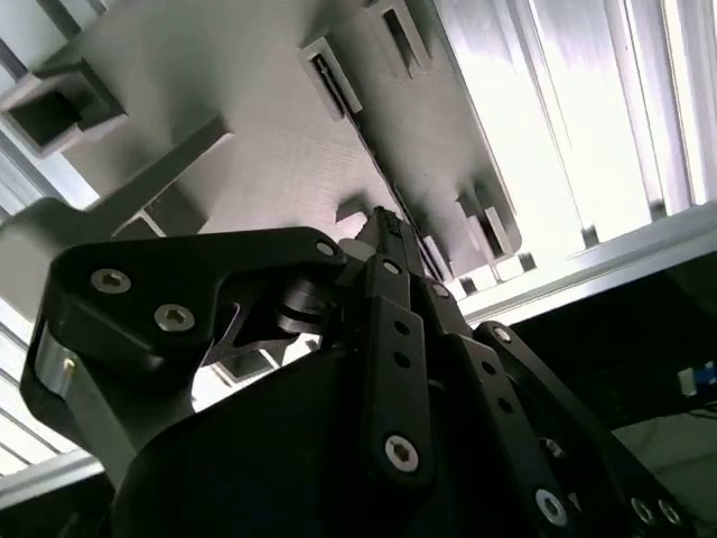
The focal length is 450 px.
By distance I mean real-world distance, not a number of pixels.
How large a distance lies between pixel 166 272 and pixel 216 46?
17.3 cm

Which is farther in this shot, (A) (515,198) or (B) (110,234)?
(A) (515,198)

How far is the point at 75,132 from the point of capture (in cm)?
20.0

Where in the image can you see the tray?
(258,135)

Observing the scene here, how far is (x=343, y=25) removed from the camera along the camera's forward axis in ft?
0.683

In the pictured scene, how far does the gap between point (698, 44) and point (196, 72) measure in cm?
24.6

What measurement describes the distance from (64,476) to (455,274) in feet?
1.406

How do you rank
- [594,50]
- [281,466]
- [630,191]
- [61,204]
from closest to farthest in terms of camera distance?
[281,466], [61,204], [594,50], [630,191]

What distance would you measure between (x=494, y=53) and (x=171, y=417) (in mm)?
217

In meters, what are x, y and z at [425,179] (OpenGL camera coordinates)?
(0.038, 0.048, -0.247)

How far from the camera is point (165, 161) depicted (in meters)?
0.177

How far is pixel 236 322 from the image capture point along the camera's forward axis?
10.3 centimetres

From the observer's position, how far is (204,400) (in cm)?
36.0

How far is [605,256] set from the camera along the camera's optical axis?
0.275m

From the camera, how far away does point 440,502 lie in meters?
0.068

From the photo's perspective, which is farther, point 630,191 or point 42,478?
point 42,478

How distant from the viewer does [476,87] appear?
0.225 m

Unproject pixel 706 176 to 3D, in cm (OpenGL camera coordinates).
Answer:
(19.6, 5.0, -24.6)
